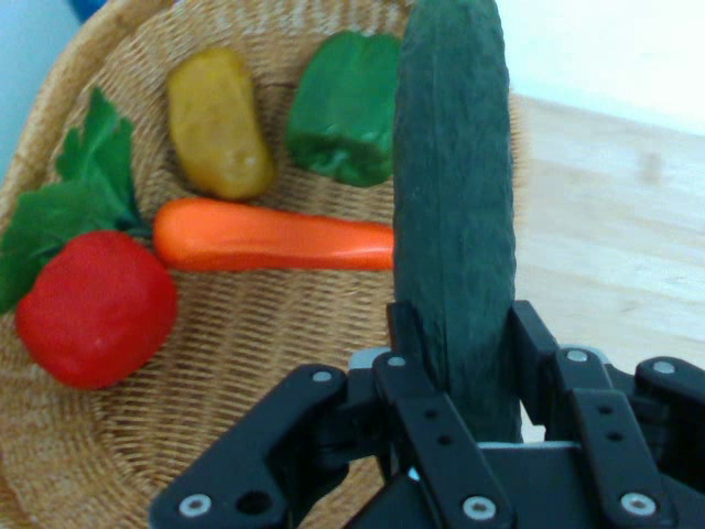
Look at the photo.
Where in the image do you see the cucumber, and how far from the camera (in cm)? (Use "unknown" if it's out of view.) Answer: x=454, y=208, 17 cm
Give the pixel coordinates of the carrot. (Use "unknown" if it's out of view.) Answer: x=263, y=237
